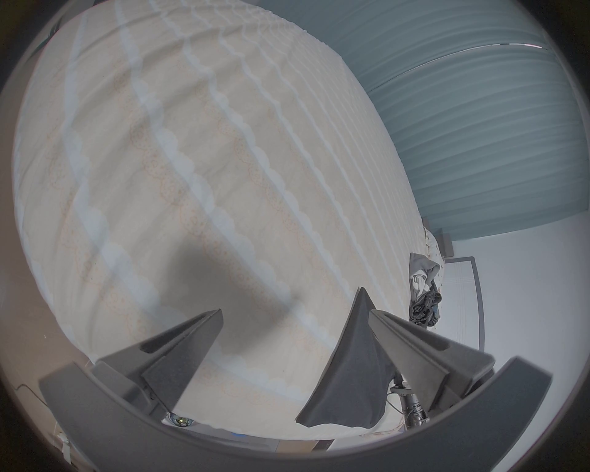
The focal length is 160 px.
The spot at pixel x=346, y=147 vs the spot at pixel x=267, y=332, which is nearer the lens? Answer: The spot at pixel x=267, y=332.
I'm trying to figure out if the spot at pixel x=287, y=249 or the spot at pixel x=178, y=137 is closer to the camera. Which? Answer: The spot at pixel x=178, y=137.
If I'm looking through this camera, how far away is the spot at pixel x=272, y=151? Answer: ~168 millimeters.
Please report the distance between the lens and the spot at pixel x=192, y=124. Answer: ~109 millimeters.
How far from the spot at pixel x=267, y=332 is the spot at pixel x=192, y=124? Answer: ~198 millimeters.
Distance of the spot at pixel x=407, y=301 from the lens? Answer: ~476 millimeters.
